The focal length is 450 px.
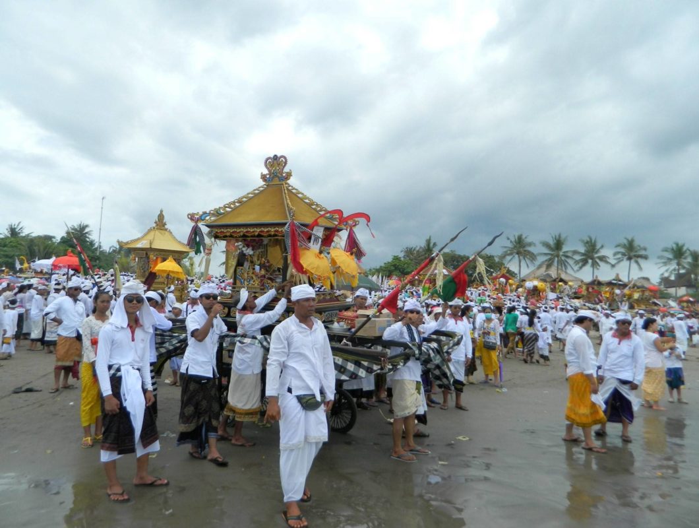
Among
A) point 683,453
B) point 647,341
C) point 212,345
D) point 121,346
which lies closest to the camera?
point 121,346

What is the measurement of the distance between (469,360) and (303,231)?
4246 mm

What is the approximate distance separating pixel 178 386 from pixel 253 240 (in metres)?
3.73

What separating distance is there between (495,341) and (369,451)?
16.6 ft

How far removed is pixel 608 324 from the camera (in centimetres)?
1559

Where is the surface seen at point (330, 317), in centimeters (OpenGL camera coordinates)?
(-30, -83, -692)

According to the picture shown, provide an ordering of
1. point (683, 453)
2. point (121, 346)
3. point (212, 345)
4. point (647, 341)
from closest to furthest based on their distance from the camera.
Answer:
point (121, 346)
point (212, 345)
point (683, 453)
point (647, 341)

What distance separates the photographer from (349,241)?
7.42 meters

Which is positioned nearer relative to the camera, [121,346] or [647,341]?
[121,346]

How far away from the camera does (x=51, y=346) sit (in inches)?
481

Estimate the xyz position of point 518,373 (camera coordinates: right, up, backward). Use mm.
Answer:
(4511, -2910, -11891)

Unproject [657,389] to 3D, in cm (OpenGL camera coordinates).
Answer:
(565, -231, -820)

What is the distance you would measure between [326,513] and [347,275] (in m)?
3.45

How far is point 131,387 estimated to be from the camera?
3.94 m

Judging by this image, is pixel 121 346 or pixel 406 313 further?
pixel 406 313

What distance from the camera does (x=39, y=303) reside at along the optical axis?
462 inches

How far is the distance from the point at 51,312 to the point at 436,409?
22.1ft

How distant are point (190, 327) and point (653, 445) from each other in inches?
250

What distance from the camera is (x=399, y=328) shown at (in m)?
5.51

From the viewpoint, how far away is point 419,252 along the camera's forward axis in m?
59.8

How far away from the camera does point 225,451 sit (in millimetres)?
5395

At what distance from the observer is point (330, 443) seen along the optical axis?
19.2 ft

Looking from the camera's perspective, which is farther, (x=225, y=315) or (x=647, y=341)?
(x=647, y=341)
